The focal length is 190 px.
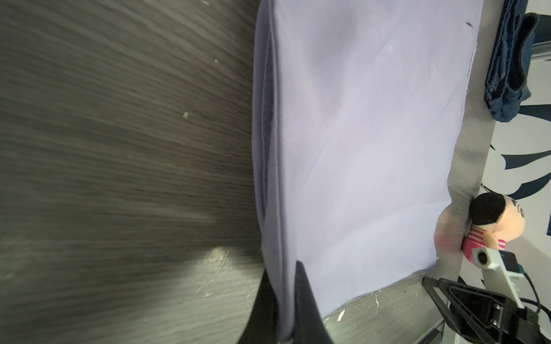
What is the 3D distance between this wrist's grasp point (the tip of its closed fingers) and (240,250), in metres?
0.03

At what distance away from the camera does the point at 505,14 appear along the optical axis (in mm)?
405

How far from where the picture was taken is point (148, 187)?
81 mm

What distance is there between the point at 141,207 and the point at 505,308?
44.7 centimetres

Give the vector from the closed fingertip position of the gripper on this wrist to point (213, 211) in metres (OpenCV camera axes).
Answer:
(-0.034, -0.029, 0.005)

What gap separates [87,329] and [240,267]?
6.5 centimetres

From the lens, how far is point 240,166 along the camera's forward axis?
10.4 cm

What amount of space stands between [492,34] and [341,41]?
54.1 cm

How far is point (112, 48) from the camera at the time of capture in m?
0.07

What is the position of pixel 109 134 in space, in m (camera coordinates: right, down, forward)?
(-0.064, -0.011, 0.071)

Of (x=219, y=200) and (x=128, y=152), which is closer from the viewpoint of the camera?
(x=128, y=152)

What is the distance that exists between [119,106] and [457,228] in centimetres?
62.6

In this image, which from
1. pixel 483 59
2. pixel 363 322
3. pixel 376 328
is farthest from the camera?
pixel 483 59

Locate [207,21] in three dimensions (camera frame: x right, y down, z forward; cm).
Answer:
(-3.2, -5.8, 8.4)

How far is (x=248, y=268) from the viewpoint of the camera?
11.8cm

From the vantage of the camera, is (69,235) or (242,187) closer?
(69,235)

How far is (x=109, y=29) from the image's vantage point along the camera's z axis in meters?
0.07

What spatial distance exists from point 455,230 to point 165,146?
1.961 feet

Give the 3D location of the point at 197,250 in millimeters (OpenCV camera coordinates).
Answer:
(-43, 41, 98)

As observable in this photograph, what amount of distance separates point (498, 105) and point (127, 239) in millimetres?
687

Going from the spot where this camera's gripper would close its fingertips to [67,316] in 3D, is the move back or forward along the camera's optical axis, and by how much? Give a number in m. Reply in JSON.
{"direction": "back", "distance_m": 0.022}

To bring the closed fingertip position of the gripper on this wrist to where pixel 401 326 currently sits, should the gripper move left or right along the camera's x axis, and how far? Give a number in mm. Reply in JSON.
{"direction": "right", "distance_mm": 193}

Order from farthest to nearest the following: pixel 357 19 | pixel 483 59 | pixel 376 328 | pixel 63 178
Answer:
pixel 483 59, pixel 376 328, pixel 357 19, pixel 63 178

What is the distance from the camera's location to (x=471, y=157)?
1.443 feet

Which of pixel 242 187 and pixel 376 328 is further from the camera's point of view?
pixel 376 328

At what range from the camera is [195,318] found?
4.04 inches

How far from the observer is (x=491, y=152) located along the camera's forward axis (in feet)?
1.96
